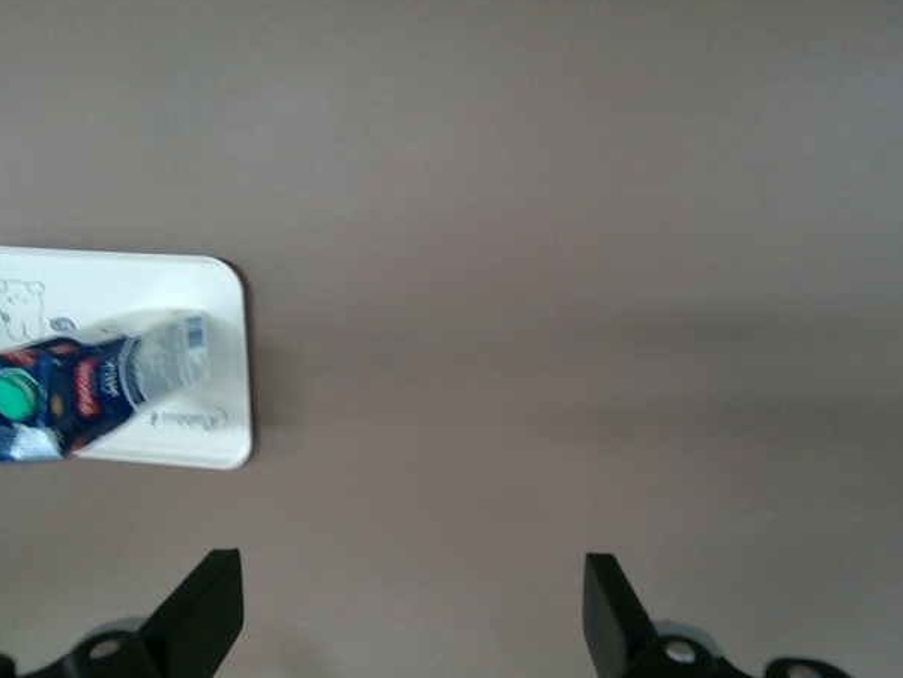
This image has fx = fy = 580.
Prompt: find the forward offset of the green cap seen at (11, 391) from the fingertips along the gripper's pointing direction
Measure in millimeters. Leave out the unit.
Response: 234

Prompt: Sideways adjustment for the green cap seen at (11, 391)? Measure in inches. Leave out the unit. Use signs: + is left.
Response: +11.5

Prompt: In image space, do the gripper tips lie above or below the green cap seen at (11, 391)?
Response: below

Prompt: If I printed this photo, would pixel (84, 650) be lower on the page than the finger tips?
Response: yes

